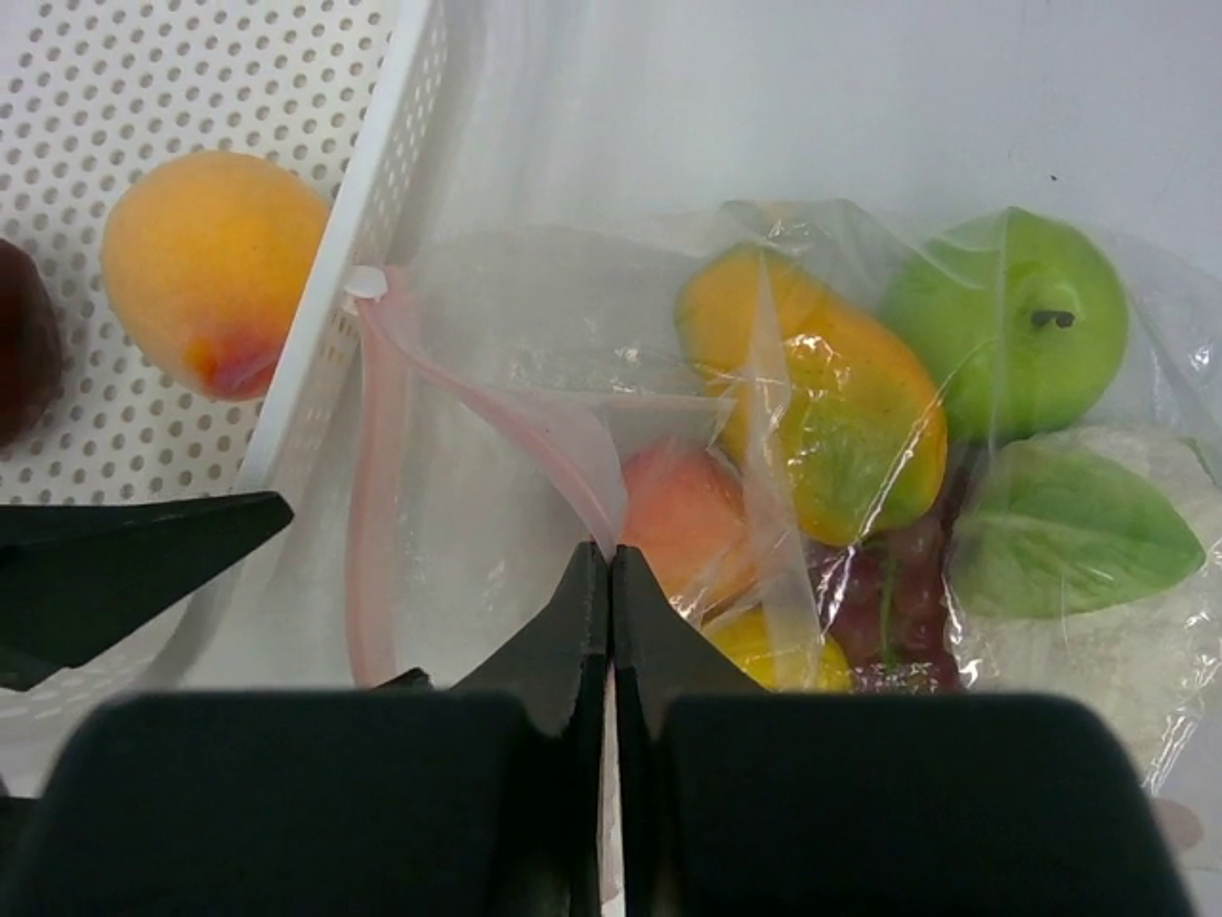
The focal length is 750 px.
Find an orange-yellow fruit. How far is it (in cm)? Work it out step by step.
Position in the image: (210, 243)
Edges: (164, 370), (240, 156)
Apparent size = √((240 - 164)² + (370 - 156)²) = 227 px
Real size ≈ 7.5 cm
Depth = focal length · real size / apparent size = 750 · 7.5 / 227 = 24.8 cm
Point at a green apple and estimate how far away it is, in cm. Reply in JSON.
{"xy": [1012, 306], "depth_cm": 23.8}
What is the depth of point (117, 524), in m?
0.173
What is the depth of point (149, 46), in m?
0.316
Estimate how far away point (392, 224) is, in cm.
29.7
